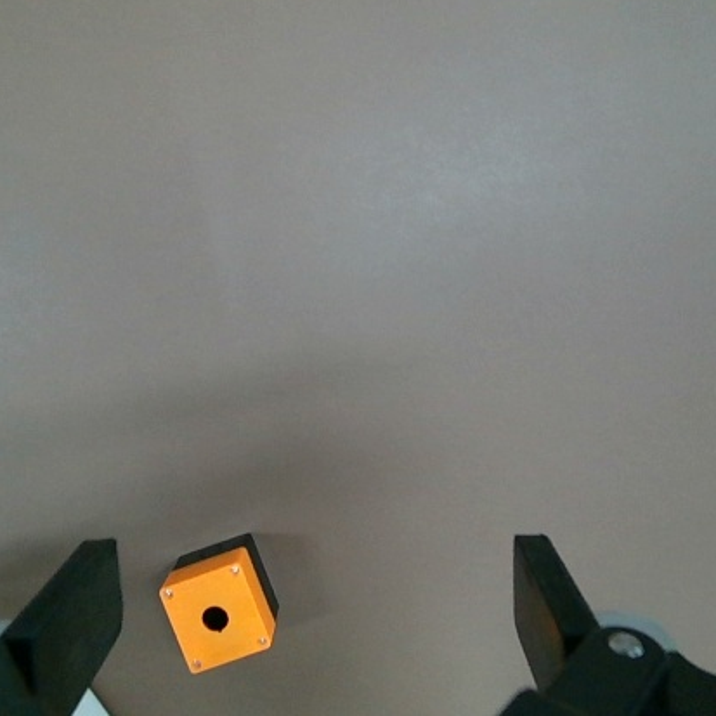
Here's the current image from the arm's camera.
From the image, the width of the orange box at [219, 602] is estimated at 8 centimetres.
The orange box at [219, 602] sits 55 centimetres from the camera.
